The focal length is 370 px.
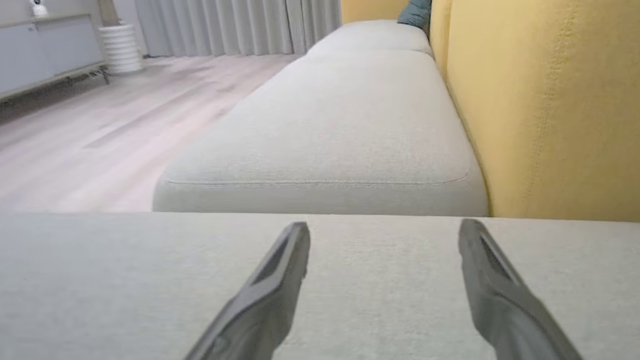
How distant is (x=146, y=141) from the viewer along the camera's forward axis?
6.052 feet

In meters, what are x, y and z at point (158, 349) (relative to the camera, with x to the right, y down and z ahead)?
(-0.112, 0.118, 0.271)

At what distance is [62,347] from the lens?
28.7 cm

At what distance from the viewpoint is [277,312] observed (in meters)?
0.085

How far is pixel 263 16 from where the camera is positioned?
12.102 ft

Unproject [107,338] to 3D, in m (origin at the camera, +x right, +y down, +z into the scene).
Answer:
(-0.154, 0.116, 0.287)

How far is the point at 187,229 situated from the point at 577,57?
0.475m

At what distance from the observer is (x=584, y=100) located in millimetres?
396

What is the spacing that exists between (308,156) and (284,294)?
1.779 ft

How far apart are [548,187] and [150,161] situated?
1.522m

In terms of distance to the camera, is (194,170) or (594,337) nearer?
(594,337)

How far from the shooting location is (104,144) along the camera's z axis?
1854 mm

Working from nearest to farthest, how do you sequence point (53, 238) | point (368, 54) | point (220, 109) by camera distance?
point (53, 238)
point (368, 54)
point (220, 109)

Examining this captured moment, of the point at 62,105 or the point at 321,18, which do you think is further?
the point at 321,18

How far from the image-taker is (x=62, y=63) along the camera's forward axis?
2667 millimetres

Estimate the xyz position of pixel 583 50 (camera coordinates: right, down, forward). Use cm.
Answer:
(29.1, -14.6, 38.0)

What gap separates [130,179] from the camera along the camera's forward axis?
4.889 ft

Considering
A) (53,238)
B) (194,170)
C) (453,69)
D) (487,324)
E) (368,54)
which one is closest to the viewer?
(487,324)

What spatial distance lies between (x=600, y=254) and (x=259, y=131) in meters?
0.574

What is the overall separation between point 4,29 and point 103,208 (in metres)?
1.680

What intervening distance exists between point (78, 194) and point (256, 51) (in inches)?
108.91

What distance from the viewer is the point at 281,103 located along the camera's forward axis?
85.2cm

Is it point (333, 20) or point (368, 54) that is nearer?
point (368, 54)
